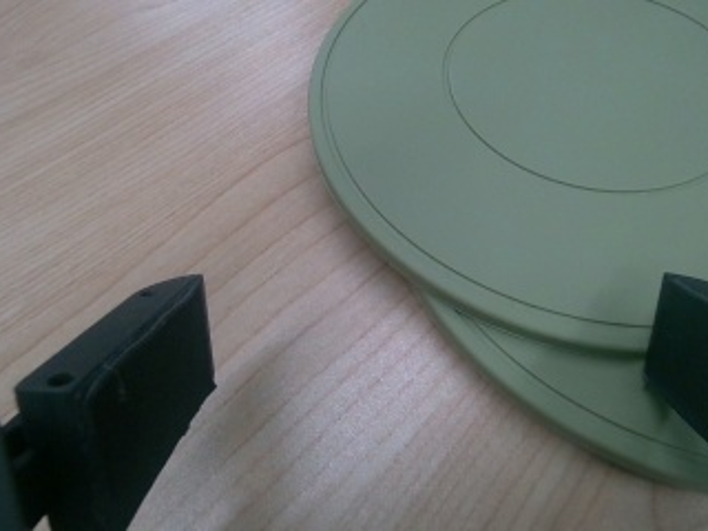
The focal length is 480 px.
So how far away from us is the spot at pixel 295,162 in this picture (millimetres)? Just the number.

144

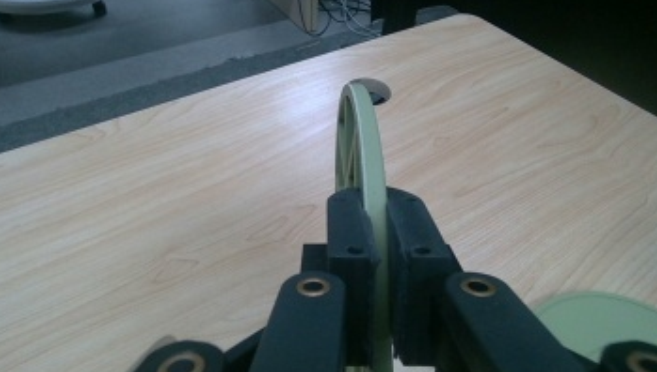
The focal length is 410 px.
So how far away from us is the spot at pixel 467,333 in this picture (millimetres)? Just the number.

63

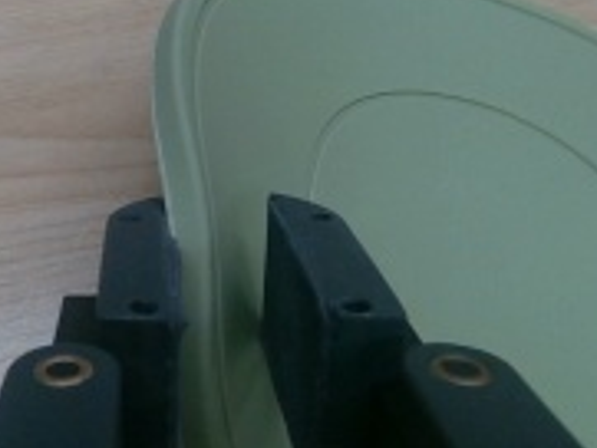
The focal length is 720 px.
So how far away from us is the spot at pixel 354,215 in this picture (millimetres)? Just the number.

155

